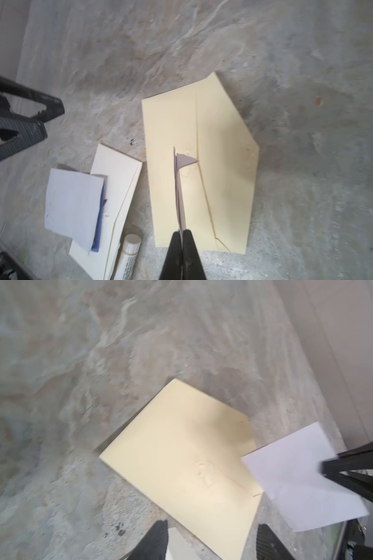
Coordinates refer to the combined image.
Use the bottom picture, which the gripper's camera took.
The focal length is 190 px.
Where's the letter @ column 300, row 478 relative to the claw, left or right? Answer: Right, I think.
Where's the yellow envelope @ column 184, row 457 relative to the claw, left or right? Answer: Left, I think.
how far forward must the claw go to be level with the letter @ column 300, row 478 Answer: Approximately 3.8 in.
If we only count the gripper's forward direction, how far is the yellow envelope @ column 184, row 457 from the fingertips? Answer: About 5.4 in, forward only.
